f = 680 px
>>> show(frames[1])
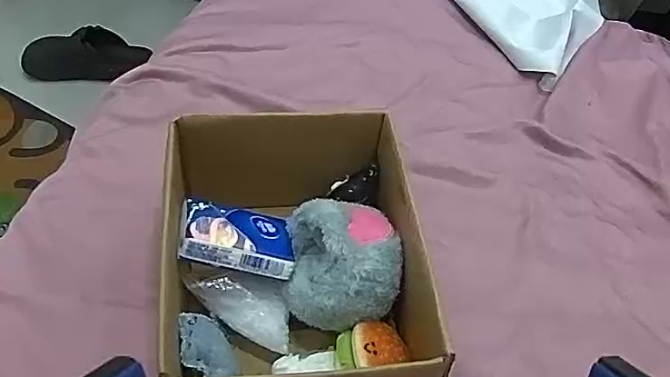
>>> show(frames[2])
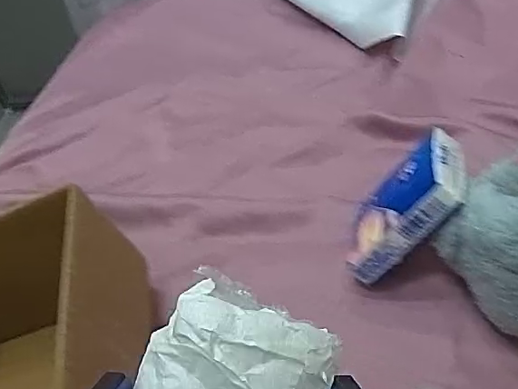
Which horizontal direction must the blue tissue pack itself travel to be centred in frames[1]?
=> Right
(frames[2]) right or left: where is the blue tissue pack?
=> Right
